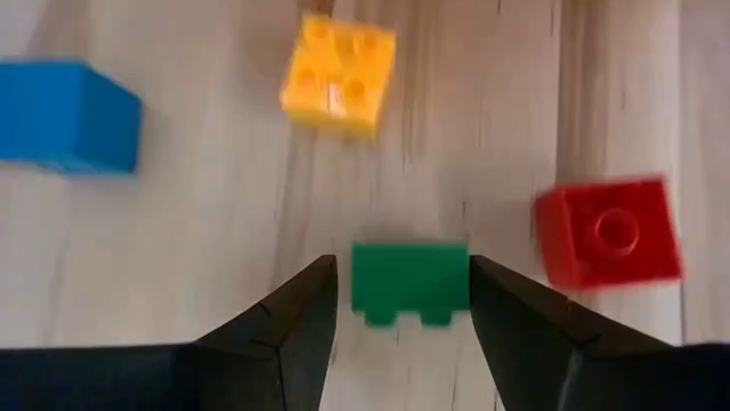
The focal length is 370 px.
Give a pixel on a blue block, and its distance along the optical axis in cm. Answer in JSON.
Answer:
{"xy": [66, 117], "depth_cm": 11.3}

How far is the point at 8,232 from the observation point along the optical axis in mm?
139

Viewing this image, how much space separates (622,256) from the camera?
0.365 ft

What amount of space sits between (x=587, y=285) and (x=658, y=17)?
11.3 centimetres

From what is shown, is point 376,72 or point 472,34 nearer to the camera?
point 376,72

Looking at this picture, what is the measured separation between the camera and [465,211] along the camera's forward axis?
135 millimetres

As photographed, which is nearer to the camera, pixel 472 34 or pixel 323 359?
pixel 323 359

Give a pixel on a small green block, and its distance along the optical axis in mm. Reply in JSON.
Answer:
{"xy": [410, 281], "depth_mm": 103}

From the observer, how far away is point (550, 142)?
138 millimetres

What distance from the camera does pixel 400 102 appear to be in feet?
0.465

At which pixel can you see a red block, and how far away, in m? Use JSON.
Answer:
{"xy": [608, 232], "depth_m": 0.114}

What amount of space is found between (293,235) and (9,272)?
0.352 feet

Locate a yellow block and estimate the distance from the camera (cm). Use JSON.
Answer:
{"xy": [340, 74], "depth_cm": 12.2}

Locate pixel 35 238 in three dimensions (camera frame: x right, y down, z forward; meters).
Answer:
(-0.127, 0.012, 0.138)

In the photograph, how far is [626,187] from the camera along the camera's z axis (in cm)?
11.2

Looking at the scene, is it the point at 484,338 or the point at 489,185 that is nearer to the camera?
the point at 484,338

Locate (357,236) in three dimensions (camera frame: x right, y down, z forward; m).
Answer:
(-0.005, 0.011, 0.135)

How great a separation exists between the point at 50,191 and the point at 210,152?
6.3cm

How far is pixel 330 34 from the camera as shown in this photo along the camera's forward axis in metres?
0.123

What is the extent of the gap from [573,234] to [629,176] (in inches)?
1.64

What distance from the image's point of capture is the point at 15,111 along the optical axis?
0.369ft
